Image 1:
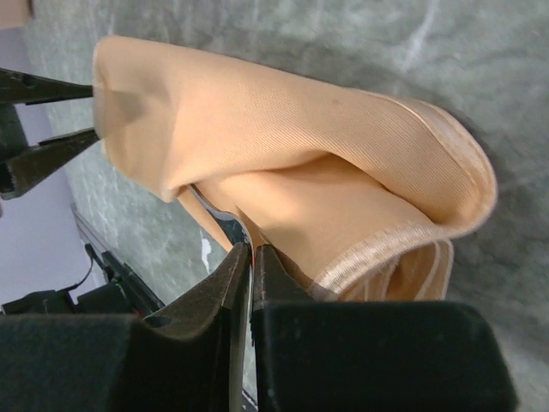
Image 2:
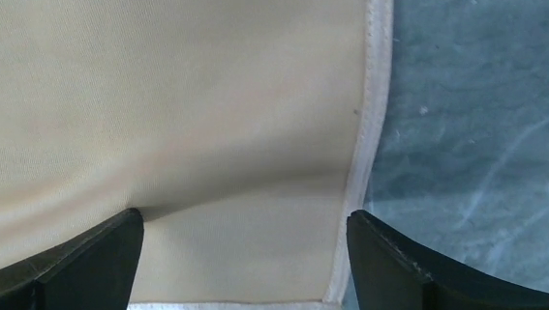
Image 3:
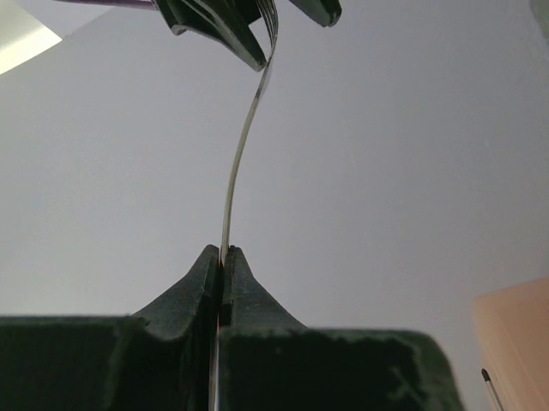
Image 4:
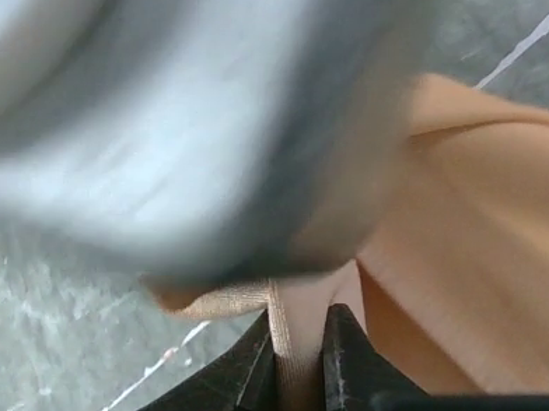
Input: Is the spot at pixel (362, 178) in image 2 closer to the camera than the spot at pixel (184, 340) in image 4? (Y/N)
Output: Y.
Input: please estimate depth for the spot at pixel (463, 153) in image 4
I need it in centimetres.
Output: Approx. 16.8 centimeters.
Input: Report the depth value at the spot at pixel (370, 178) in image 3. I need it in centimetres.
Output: Approx. 60.3 centimeters.
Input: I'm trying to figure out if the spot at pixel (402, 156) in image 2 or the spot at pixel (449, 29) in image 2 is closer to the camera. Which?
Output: The spot at pixel (449, 29) in image 2.
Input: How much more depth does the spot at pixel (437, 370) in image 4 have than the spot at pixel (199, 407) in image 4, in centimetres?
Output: Approx. 7.4 centimeters.
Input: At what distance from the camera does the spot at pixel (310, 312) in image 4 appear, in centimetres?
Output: Approx. 13.0 centimeters.
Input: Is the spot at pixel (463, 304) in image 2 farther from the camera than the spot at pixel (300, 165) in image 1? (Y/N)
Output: N.
